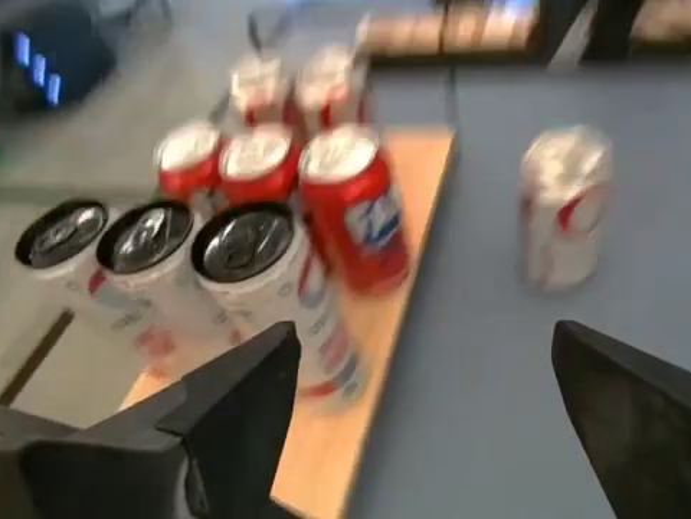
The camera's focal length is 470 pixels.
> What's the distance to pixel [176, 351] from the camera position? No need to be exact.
32 centimeters
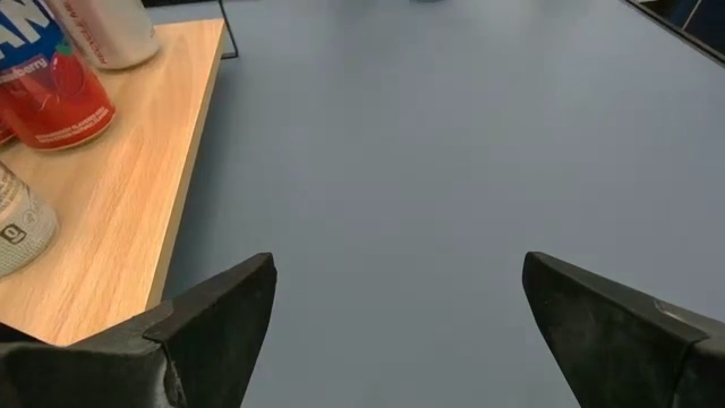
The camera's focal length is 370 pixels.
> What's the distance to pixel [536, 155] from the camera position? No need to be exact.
34 centimeters
